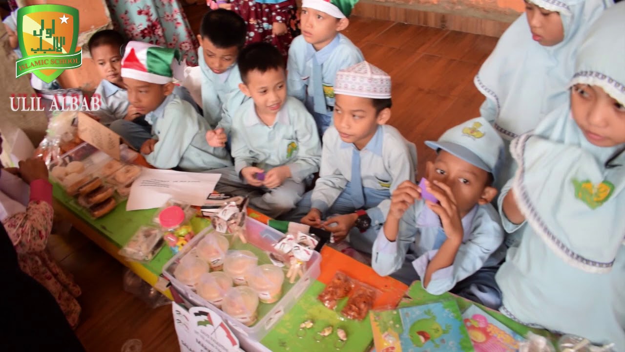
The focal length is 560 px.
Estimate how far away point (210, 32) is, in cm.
222.6
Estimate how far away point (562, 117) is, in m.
1.265
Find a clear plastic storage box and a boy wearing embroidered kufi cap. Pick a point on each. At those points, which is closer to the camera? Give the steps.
Clear plastic storage box: pixel (265, 310), depth ≈ 147.7 cm
Boy wearing embroidered kufi cap: pixel (359, 161), depth ≈ 193.0 cm
Compare the depths: 147.7 < 193.0
Answer: clear plastic storage box
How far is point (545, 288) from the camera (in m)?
1.345
